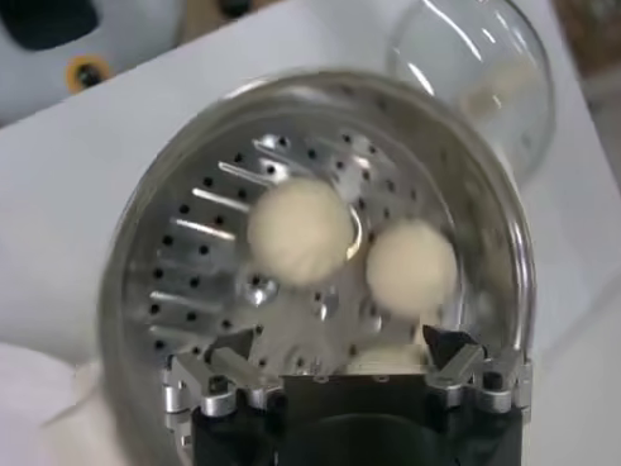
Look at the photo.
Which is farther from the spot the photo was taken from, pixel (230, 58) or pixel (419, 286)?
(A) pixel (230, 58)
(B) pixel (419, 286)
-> A
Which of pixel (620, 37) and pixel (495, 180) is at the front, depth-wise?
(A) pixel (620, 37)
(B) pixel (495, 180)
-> B
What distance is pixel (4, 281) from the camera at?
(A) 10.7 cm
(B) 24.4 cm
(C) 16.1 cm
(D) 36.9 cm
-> D
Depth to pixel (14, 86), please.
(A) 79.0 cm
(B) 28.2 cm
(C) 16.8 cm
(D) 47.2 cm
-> A
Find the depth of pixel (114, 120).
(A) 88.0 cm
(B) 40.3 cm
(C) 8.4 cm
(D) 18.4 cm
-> B
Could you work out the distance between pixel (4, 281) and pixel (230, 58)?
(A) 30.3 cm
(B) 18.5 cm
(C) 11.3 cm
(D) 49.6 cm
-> A
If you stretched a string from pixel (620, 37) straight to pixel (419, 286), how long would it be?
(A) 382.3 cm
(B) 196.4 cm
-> B
